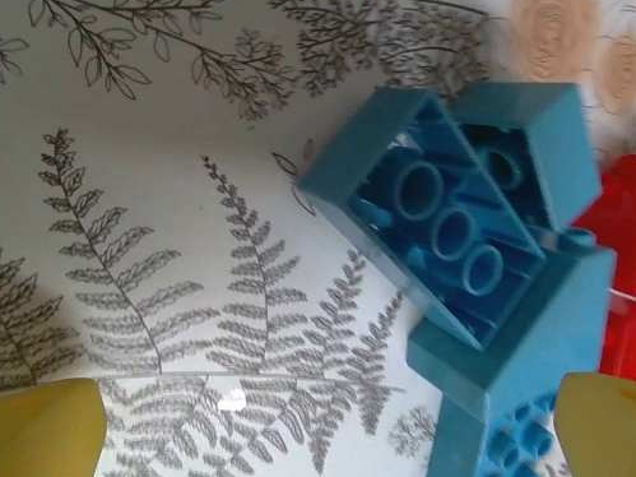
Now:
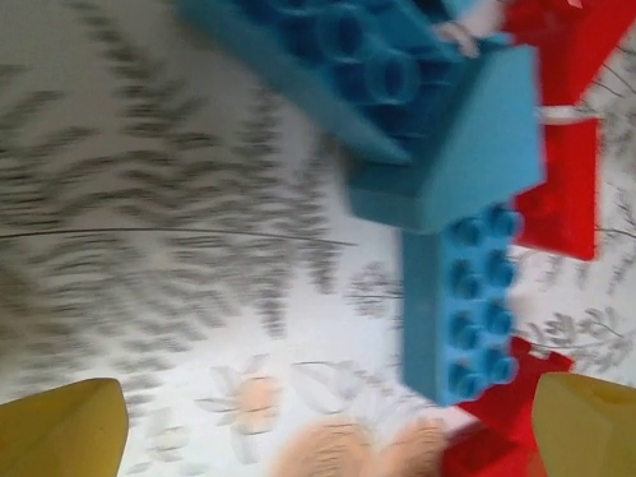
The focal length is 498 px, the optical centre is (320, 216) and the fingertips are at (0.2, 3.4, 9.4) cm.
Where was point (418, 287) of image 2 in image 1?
[457, 440]
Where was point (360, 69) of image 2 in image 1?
[456, 263]
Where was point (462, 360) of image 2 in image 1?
out of view
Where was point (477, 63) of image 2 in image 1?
[560, 265]
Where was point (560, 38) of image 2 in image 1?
out of view
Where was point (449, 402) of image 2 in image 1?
out of view
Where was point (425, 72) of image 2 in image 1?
[509, 260]
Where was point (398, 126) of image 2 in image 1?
[471, 306]
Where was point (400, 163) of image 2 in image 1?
[468, 345]
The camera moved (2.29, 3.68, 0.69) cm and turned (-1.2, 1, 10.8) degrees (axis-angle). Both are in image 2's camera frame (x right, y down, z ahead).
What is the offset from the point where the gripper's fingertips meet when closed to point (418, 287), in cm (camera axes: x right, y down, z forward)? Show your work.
Match in image 1: (457, 440)
Lens distortion: small
Corrected for the turn = (457, 440) rotated by (1.2, -1, -10.8) degrees = (485, 398)
Shift in y = 398 - 287 = 111 px
Pixels from centre = 398 - 216 = 182 px
Depth = (focal length * move down - pixels from centre * move ahead) / shift = (498 * 3.68 - 182 * 0.69) / 111 = (1832.64 - 125.58) / 111 = 1707.06 / 111 = 15.4 cm
Right of the camera = (x - centre x) * depth / focal length = (418 - 320) * 15.4 / 498 = 3.0 cm
Down from the camera = (y - centre y) * depth / focal length = (287 - 216) * 15.4 / 498 = 2.2 cm
Offset = (right, down, depth) - fingertips = (3.0, 2.2, 15.4) - (0.2, 3.4, 9.4) = (2.8, -1.2, 6.0) cm
Between the fingers? no
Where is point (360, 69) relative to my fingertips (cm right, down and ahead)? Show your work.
Match in image 1: (456, 263)
Lens distortion: small
Corrected for the turn = (456, 263) rotated by (1.2, -1, -10.8) degrees = (452, 227)
Shift in y = 227 - 69 = 158 px
Pixels from centre = 227 - 216 = 11 px
Depth = (focal length * move down - pixels from centre * move ahead) / shift = (498 * 3.68 - 11 * 0.69) / 158 = (1832.64 - 7.59) / 158 = 1825.05 / 158 = 11.6 cm
Right of the camera = (x - centre x) * depth / focal length = (360 - 320) * 11.6 / 498 = 0.9 cm
Down from the camera = (y - centre y) * depth / focal length = (69 - 216) * 11.6 / 498 = -3.4 cm
Offset = (right, down, depth) - fingertips = (0.9, -3.4, 11.6) - (0.2, 3.4, 9.4) = (0.7, -6.8, 2.2) cm
Between the fingers? no
